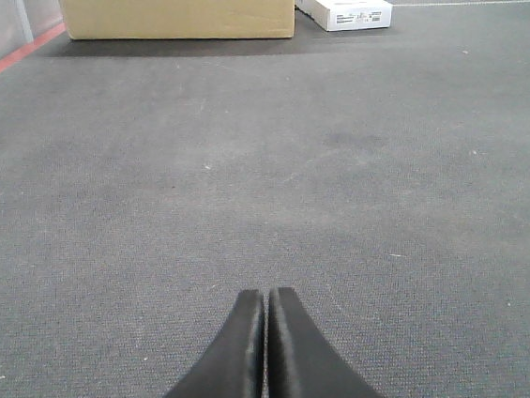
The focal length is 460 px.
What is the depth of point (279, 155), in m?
0.50
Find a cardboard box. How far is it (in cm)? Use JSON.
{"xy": [178, 17], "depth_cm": 92.6}
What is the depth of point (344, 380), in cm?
7.6
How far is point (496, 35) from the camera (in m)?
0.93
